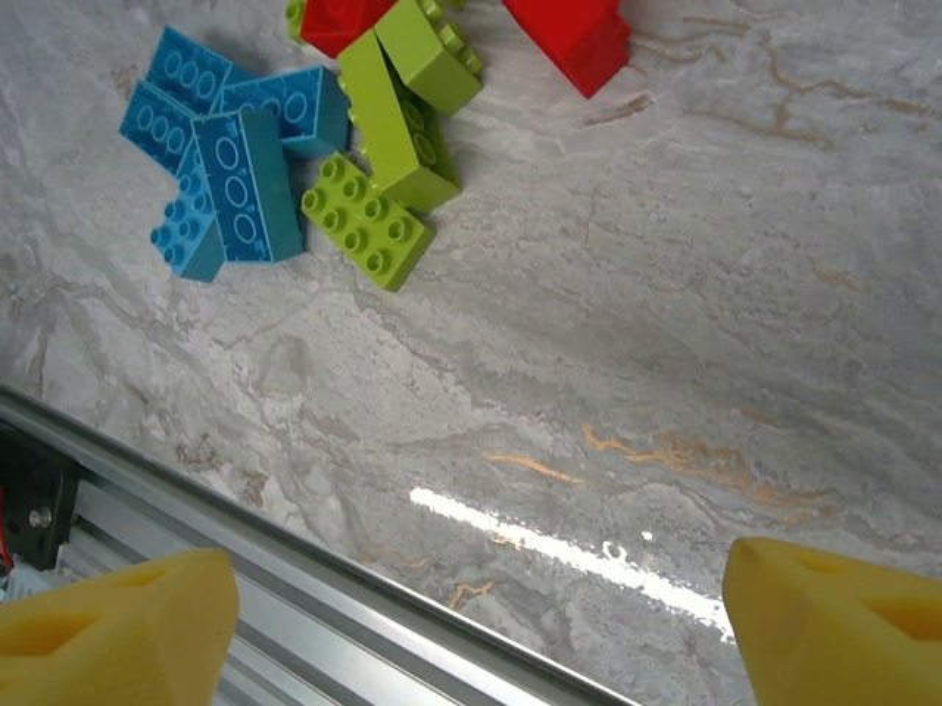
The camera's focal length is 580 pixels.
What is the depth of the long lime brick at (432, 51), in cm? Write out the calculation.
Real size ≈ 2.7 cm
Edge pixels: (401, 77), (459, 30)
Size in pixels = √((459 − 401)² + (77 − 30)²) = 75 px
Distance = focal length × real size / size in pixels = 580 × 2.7 / 75 = 20.9 cm
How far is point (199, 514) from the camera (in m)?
0.300
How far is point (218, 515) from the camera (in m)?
0.294
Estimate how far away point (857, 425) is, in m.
0.164
